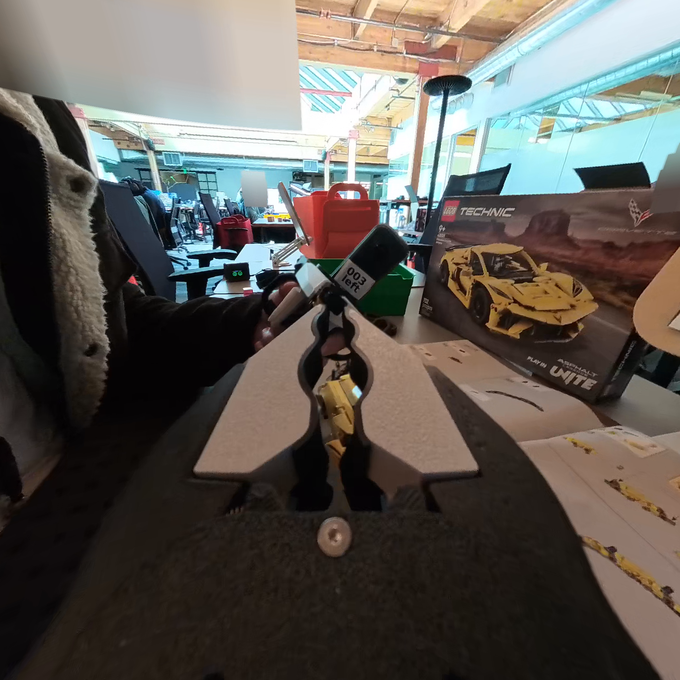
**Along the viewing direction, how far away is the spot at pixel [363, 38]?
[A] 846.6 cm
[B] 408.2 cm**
B

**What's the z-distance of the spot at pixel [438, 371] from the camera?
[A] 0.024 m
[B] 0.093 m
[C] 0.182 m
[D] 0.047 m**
B

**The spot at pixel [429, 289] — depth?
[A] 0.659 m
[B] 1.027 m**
A

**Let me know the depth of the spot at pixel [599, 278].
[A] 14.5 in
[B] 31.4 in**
A

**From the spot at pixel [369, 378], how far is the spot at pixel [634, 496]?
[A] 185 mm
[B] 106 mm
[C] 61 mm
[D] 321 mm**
D

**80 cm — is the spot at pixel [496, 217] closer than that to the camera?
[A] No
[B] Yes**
B

